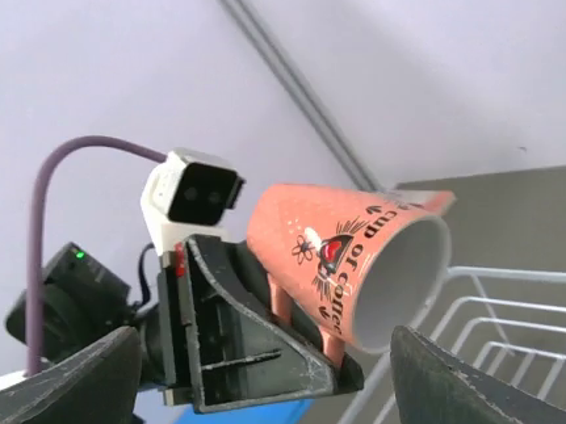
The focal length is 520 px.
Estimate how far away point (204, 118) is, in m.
0.864
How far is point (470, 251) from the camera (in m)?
0.709
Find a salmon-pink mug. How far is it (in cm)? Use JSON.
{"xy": [361, 259], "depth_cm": 20.8}
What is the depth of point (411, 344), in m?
0.129
